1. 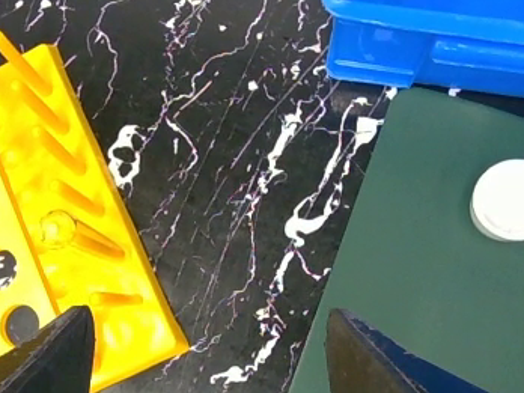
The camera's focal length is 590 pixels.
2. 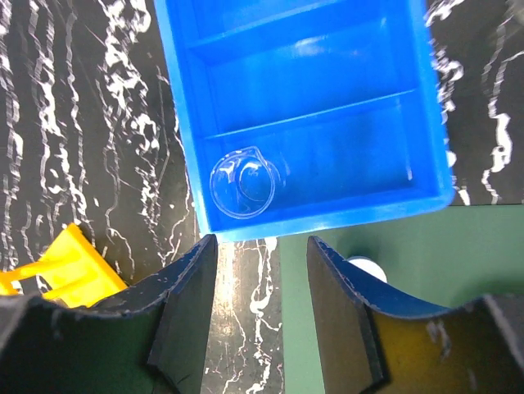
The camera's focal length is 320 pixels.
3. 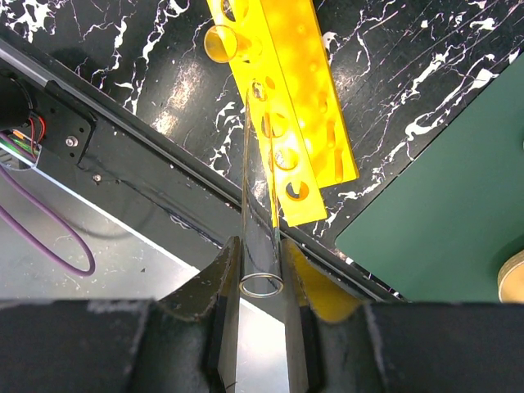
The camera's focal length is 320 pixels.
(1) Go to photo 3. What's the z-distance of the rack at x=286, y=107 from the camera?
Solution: 10.5 in.
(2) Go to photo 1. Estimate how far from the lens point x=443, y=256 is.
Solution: 14.3 in.
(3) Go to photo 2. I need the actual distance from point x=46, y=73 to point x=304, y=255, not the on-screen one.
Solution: 14.9 in.
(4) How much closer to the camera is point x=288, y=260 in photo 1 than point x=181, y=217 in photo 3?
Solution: 2.6 in.
